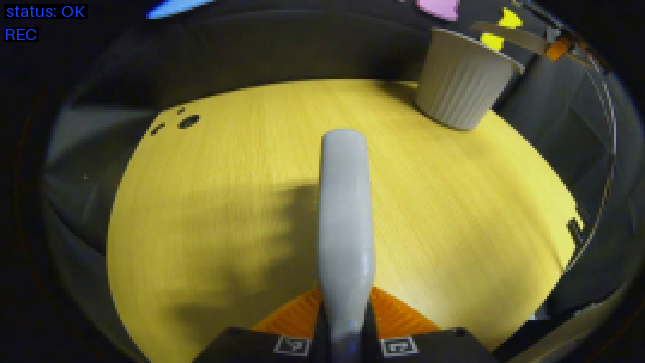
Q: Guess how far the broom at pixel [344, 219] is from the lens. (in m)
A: 0.119
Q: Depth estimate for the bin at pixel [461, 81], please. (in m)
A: 0.312
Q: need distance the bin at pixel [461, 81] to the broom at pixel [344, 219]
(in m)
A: 0.441
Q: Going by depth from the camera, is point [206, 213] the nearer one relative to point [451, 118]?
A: Yep.
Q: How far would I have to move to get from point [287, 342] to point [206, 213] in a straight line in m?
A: 0.218
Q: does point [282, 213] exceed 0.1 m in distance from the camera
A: Yep.
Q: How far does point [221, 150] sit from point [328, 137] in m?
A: 0.235
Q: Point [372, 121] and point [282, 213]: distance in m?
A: 0.277
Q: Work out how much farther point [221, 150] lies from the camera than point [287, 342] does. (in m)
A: 0.246
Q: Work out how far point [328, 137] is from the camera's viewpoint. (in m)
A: 0.157
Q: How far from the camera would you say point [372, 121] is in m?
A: 0.388
